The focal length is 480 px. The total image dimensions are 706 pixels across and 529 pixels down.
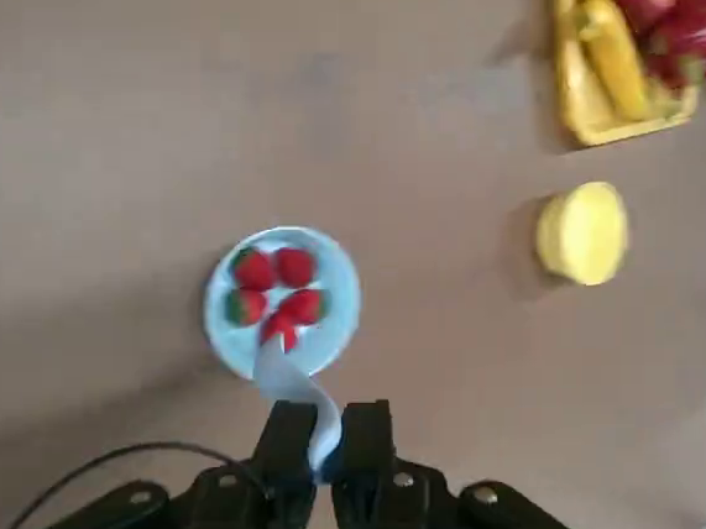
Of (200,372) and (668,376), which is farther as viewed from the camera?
(668,376)

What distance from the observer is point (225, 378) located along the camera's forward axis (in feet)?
1.273

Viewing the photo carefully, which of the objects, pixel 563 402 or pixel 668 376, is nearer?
pixel 563 402

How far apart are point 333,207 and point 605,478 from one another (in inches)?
23.16

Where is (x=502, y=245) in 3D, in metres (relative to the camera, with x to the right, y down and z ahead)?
(0.168, -0.021, 0.536)

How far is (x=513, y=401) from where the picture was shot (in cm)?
56.5

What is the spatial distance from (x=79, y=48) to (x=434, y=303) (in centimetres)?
36.6

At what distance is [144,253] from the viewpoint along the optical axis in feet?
1.153

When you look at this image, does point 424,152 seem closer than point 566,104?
Yes

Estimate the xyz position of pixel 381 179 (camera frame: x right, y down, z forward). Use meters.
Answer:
(0.027, -0.079, 0.449)

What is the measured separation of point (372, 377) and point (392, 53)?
30.6 centimetres

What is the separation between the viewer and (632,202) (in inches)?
25.92

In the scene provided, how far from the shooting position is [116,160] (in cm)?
33.9

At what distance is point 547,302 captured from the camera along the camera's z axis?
1.909 feet

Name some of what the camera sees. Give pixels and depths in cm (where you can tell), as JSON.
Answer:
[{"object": "tray", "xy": [579, 90], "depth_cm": 53.6}, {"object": "spoon", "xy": [292, 389]}, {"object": "blue bowl", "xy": [284, 299], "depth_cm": 38.7}, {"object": "yellow bowl", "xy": [581, 231], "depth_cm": 55.7}]

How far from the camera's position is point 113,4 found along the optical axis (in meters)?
0.331

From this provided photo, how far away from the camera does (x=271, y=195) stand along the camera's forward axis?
397 mm

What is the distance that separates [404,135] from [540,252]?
226 mm
